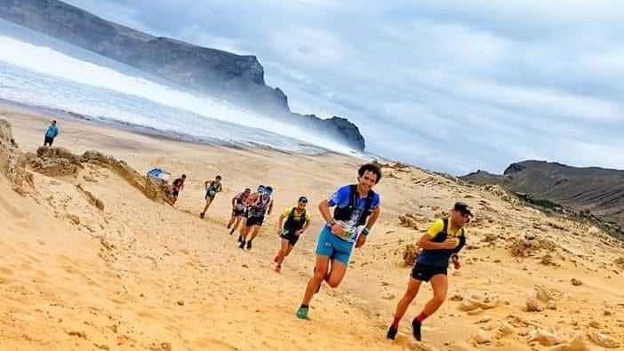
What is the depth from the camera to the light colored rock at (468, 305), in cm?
959.0
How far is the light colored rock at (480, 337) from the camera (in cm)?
792.6
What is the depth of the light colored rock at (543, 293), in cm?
944.5
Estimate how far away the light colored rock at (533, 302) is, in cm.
896.1
